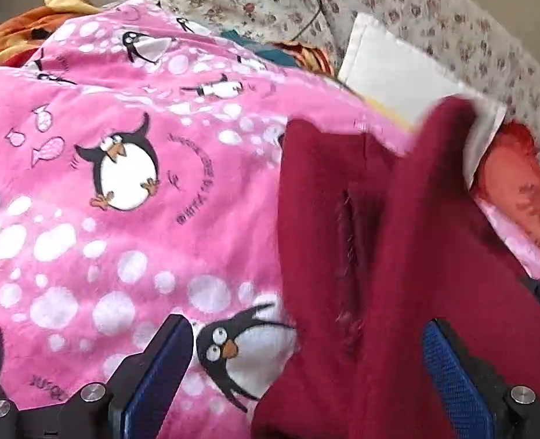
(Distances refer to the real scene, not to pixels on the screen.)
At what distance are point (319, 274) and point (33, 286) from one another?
119 mm

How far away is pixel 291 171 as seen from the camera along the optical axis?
160 millimetres

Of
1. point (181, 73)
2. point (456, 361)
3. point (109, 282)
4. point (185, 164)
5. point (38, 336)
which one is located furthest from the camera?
point (181, 73)

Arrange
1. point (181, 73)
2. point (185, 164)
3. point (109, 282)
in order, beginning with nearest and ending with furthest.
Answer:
1. point (109, 282)
2. point (185, 164)
3. point (181, 73)

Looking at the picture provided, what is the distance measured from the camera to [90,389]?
0.073 meters

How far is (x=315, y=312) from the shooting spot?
13.3 centimetres

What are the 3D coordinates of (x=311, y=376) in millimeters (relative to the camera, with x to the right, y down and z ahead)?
(15, 59, 125)

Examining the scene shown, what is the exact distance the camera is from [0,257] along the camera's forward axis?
0.126m

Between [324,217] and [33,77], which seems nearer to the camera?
[324,217]

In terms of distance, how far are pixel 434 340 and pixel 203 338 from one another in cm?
9.0

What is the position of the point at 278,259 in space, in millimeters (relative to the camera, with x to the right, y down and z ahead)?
(4, 18, 160)

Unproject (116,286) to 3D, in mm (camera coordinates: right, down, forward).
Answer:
(-65, 27, 138)

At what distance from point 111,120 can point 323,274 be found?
0.442 feet

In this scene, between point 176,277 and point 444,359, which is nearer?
point 444,359

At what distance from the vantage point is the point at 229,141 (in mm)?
189

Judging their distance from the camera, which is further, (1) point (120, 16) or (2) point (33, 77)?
(1) point (120, 16)

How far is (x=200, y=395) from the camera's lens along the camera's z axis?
0.126 m

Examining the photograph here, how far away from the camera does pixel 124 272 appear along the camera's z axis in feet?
0.464

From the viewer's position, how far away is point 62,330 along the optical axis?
11.5cm

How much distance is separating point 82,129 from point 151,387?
0.144 m

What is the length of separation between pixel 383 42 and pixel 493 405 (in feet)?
2.421

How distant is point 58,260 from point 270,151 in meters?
0.127

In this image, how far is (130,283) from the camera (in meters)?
0.140
